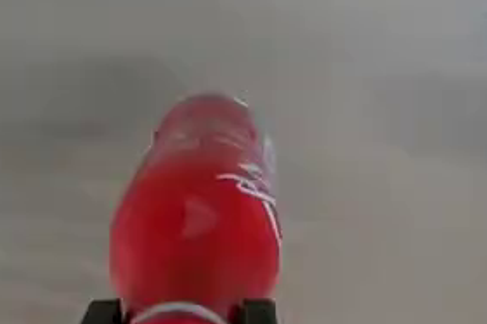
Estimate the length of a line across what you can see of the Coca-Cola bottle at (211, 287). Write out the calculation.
Real size ≈ 4.1 cm
Edge pixels: (112, 286), (274, 288)
Size in the image = √((274 - 112)² + (288 - 286)²) = 162 px
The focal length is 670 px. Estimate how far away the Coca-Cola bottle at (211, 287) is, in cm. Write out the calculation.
Distance from the camera = focal length × real size / size in the image = 670 × 4.1 / 162 = 17.0 cm
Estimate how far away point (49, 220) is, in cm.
52.6
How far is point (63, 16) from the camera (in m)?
0.48
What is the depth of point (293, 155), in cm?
47.2
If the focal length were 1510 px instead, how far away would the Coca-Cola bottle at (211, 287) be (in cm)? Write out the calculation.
Distance from the camera = focal length × real size / size in the image = 1510 × 4.1 / 162 = 38.2 cm
